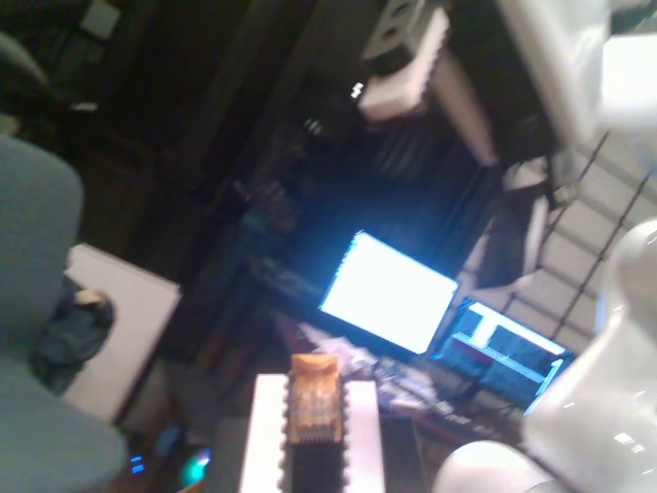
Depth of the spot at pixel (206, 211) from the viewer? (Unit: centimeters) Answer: 282 cm.
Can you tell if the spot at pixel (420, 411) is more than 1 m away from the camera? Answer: Yes.
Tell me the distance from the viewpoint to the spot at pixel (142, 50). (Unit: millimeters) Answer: 2659 mm.
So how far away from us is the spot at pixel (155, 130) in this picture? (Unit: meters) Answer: 2.71 m.
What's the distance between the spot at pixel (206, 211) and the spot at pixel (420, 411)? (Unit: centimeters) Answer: 137 cm.
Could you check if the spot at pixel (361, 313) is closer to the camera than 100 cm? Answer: No.
